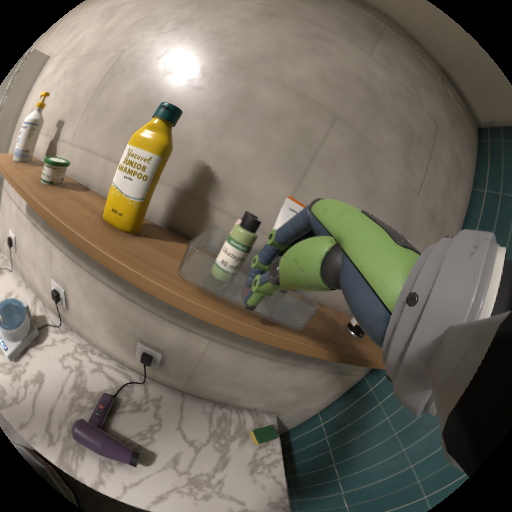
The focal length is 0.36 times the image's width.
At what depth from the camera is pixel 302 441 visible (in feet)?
1.854

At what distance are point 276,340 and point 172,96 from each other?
1.580ft

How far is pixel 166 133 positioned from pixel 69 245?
1.452ft

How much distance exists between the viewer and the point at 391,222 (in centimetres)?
36.4

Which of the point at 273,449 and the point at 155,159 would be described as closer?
the point at 155,159

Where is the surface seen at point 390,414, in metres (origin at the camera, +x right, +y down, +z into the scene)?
(0.461, 0.543, 0.345)

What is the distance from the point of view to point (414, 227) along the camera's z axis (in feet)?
1.219

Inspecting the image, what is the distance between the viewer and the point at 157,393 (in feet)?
1.507

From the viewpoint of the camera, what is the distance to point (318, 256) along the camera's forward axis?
8.0 cm

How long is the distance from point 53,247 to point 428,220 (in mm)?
1135

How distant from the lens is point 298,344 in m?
0.222

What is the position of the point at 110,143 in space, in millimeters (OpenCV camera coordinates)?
(-328, -253, 271)

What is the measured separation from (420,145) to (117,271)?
707mm

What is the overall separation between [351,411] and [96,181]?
1.122 m

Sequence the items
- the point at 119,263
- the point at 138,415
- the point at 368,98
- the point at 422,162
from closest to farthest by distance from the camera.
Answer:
the point at 119,263
the point at 368,98
the point at 422,162
the point at 138,415

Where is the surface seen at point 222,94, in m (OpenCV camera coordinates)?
(-0.066, -0.320, 0.265)

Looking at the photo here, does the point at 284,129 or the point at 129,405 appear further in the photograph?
the point at 129,405

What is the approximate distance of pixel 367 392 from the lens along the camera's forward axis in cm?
49.1

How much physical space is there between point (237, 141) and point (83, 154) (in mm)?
396

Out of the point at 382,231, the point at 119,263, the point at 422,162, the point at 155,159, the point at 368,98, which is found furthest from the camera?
the point at 422,162

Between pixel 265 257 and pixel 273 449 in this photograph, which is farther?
pixel 273 449

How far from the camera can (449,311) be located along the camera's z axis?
23 millimetres

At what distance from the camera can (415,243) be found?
38.6 cm
